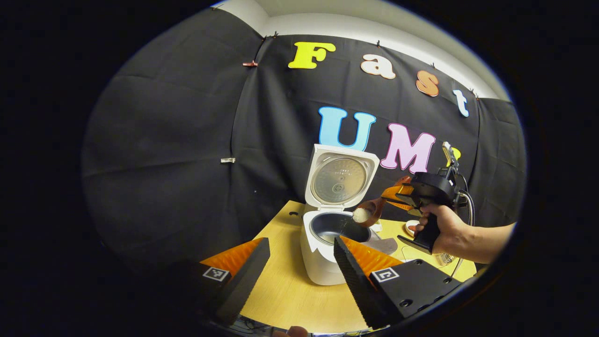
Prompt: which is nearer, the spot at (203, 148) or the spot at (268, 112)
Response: spot at (203, 148)

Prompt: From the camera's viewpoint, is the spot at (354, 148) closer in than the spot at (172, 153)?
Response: No.

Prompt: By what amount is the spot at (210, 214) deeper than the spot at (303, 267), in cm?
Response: 34.2

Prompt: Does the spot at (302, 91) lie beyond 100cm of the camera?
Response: No.

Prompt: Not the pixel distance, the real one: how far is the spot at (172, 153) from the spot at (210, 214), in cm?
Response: 45.6

